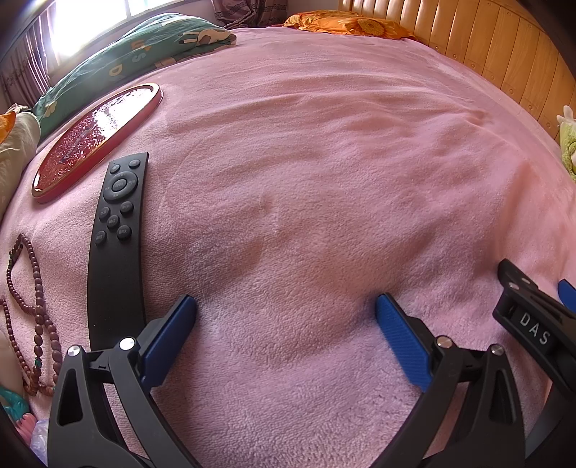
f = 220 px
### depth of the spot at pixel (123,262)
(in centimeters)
11.4cm

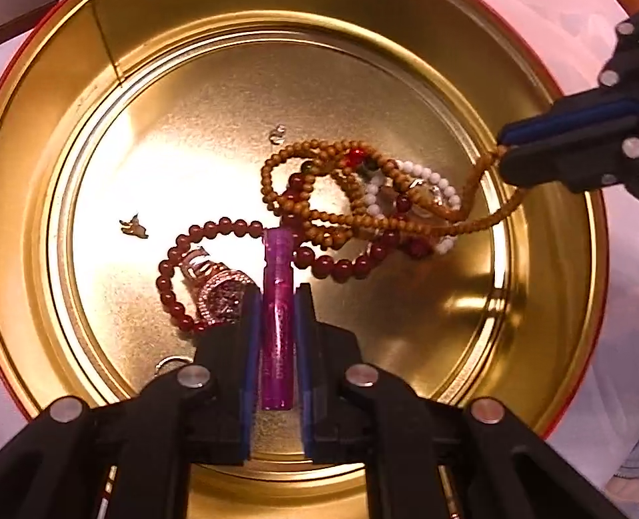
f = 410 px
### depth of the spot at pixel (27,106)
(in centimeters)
13.2cm

